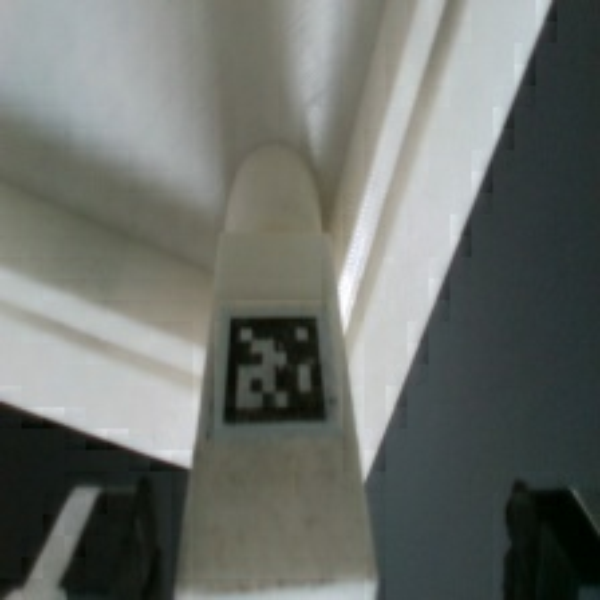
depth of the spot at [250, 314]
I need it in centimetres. Approx. 9.6 cm.
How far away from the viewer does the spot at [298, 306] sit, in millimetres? Approx. 97 mm.
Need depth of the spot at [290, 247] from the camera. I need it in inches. Approx. 4.3 in.
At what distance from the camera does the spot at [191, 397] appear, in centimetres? Approx. 13.8 cm.
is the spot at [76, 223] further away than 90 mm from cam Yes.
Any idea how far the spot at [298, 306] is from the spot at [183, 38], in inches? Approx. 2.5 in.
